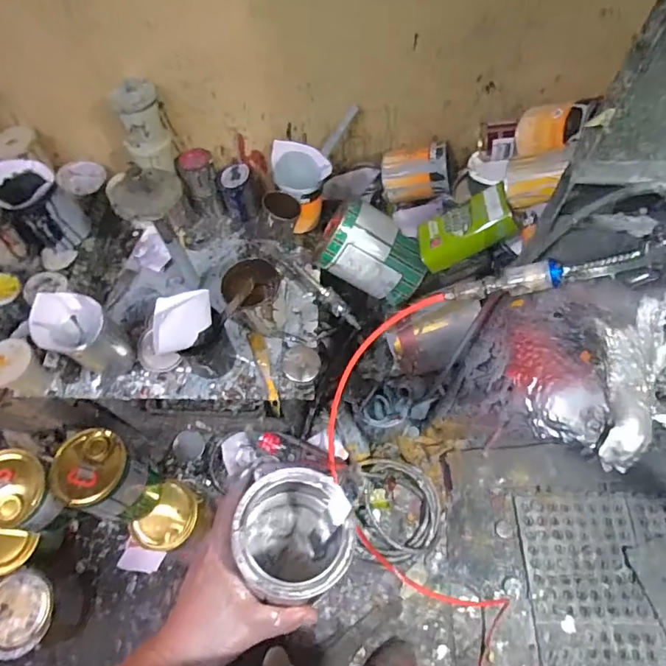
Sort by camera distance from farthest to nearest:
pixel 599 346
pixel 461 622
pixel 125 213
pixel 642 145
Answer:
pixel 461 622
pixel 125 213
pixel 599 346
pixel 642 145

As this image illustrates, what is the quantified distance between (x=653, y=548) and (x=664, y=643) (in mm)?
229

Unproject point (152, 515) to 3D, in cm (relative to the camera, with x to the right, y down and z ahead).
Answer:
(-46.7, 47.3, 123.3)

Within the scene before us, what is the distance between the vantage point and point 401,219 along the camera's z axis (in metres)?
1.009

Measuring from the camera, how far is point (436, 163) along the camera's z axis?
3.194 feet

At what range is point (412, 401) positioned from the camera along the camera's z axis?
128.9cm

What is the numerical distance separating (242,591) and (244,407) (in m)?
0.944

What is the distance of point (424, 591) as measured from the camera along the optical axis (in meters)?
1.293

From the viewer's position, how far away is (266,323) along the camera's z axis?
38.06 inches

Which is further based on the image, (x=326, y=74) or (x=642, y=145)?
(x=326, y=74)

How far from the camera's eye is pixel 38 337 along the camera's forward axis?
0.871m

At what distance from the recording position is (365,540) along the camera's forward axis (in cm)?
135.8

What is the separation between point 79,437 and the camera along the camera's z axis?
1.094 meters

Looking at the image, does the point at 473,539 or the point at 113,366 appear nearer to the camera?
the point at 113,366

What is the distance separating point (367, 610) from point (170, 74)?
1.382 metres

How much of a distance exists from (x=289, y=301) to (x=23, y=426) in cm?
89.3

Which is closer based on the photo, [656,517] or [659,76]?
[659,76]

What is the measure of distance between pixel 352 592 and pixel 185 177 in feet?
3.771

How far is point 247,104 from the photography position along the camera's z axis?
3.307 feet

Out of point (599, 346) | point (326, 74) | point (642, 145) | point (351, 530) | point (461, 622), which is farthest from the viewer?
point (461, 622)

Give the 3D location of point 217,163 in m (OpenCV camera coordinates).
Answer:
(-0.273, -0.400, 1.125)

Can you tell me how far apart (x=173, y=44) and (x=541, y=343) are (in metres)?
0.844

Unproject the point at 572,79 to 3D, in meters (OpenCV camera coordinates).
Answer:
(0.466, -0.495, 0.928)
